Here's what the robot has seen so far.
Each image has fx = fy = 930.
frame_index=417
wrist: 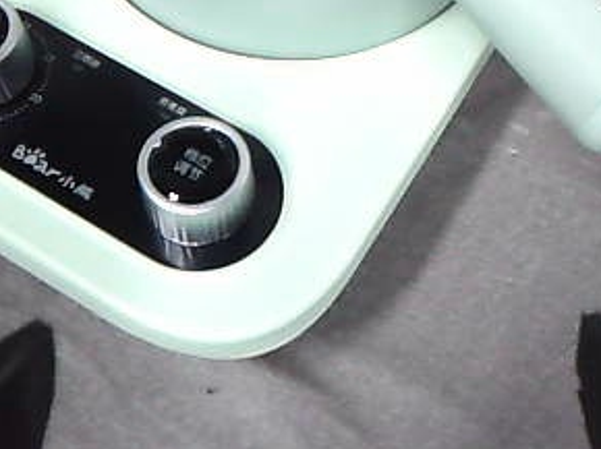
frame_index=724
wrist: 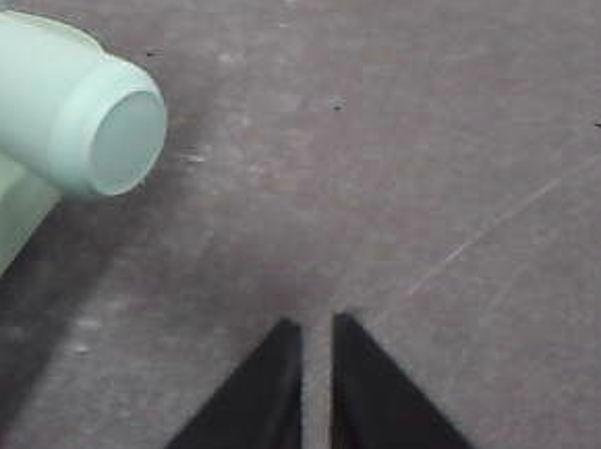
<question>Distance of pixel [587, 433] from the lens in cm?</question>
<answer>~29.4 centimeters</answer>
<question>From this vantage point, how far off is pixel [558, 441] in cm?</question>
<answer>~29.1 centimeters</answer>
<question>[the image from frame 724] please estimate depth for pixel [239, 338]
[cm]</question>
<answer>~31.5 centimeters</answer>
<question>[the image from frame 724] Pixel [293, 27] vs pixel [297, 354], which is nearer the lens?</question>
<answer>pixel [297, 354]</answer>
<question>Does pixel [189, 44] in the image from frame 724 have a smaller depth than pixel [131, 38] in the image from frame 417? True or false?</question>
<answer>false</answer>
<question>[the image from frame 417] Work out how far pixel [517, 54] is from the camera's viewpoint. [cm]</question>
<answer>~25.0 centimeters</answer>
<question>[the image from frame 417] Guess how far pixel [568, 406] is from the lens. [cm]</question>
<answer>~31.9 centimeters</answer>
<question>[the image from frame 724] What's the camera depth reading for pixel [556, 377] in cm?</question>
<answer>~31.2 centimeters</answer>
